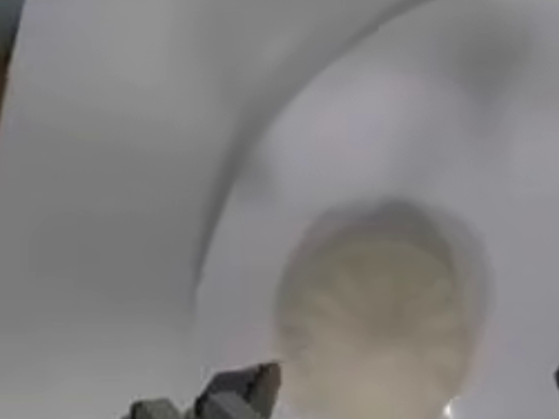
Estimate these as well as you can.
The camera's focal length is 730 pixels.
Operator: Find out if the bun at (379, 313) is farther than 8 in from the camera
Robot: yes
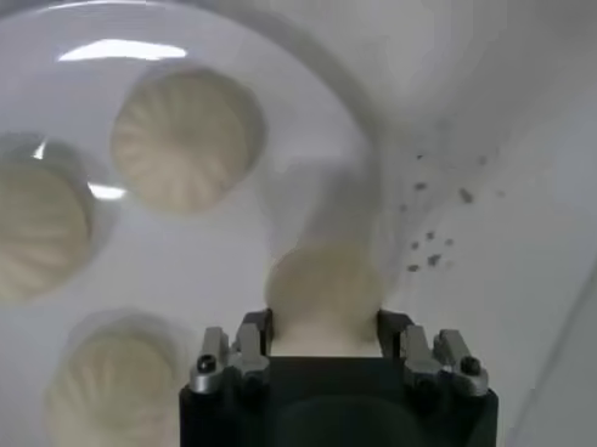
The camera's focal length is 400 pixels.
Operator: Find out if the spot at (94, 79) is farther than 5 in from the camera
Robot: yes
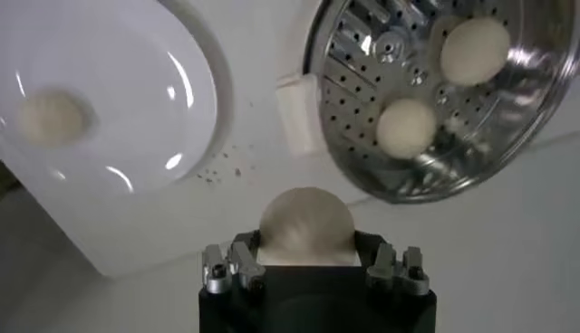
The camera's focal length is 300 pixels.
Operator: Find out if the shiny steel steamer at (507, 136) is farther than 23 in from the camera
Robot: no
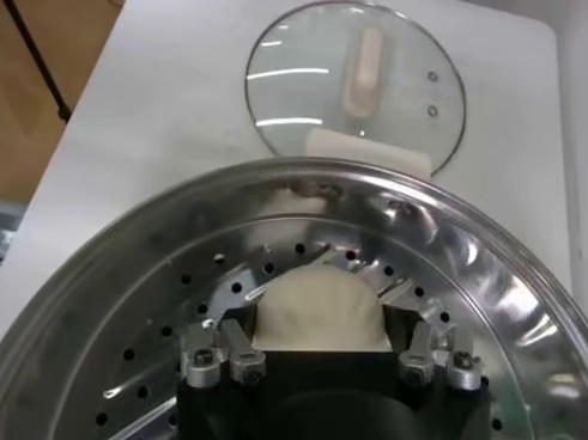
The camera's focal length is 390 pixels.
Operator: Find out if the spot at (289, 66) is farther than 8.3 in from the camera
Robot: yes
